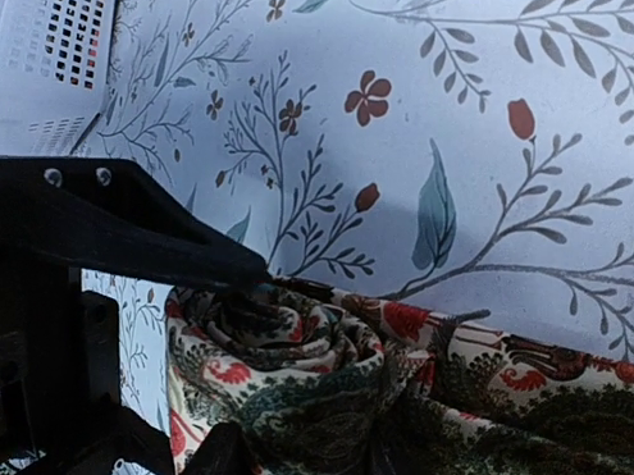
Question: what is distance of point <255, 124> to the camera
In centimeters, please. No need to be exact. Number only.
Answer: 16

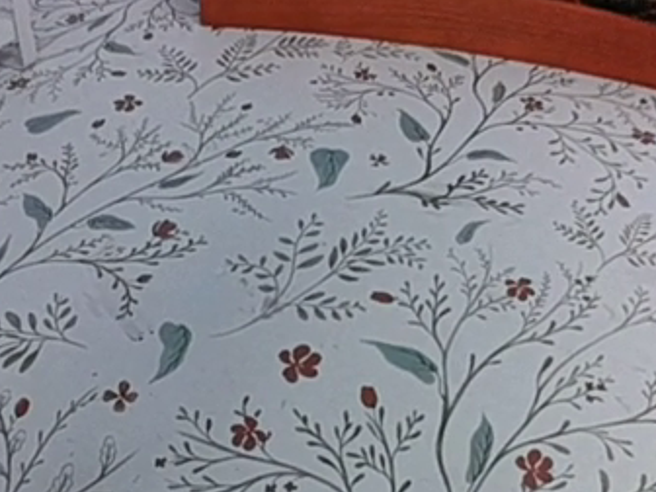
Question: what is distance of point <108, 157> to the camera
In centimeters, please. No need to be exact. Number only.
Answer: 33

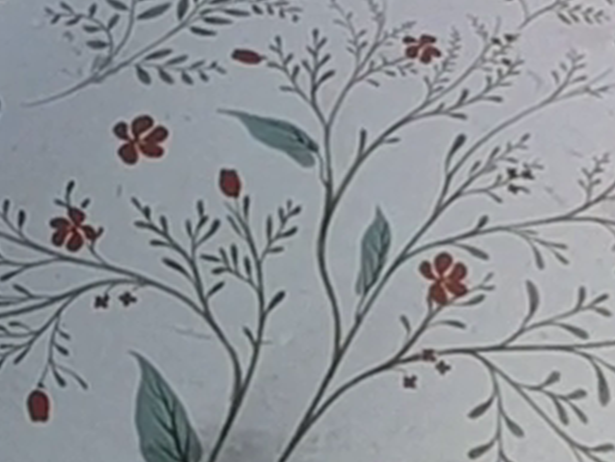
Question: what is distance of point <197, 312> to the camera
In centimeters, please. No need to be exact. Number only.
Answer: 21

